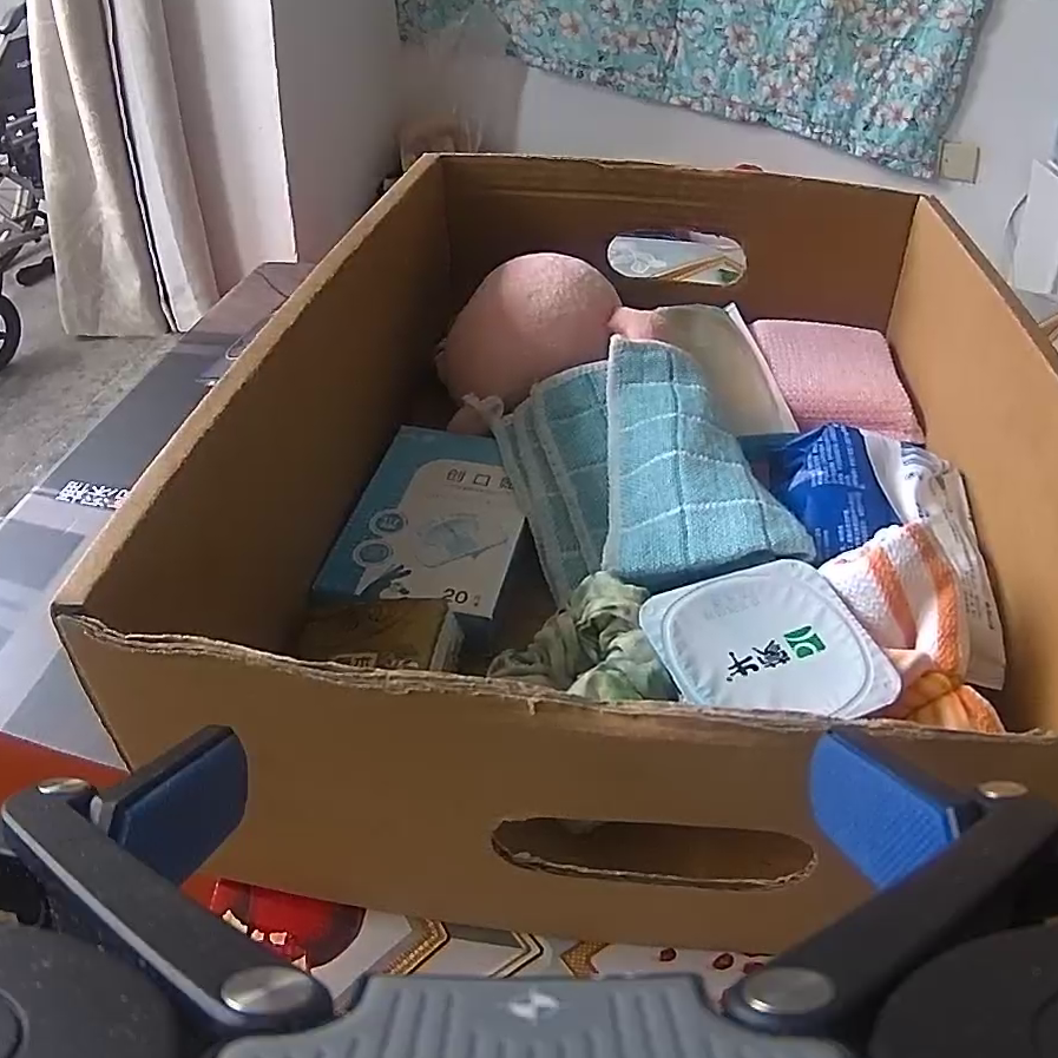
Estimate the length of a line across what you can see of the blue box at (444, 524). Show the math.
True size ≈ 7.2 cm
Endpoints: (354, 509), (522, 537)
Size in pixels = √((522 − 354)² + (537 − 509)²) = 170 px
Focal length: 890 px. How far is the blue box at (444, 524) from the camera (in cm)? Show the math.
Depth = focal length × true size / size in pixels = 890 × 7.2 / 170 = 37.7 cm
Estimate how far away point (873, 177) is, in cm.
175.4
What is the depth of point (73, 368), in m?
1.600
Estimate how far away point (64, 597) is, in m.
0.207
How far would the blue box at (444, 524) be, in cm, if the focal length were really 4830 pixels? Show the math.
Depth = focal length × true size / size in pixels = 4830 × 7.2 / 170 = 204.6 cm
